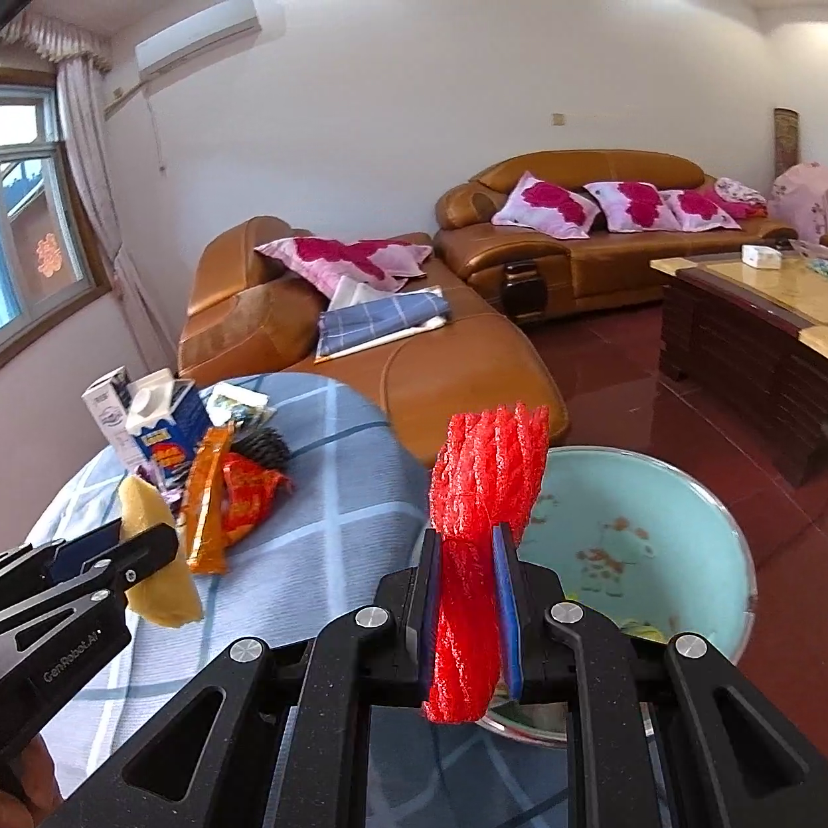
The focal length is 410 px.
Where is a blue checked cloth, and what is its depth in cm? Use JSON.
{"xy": [346, 328], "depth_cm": 110.5}
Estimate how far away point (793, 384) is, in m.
0.811
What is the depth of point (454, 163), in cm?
213.8
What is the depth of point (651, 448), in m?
1.149
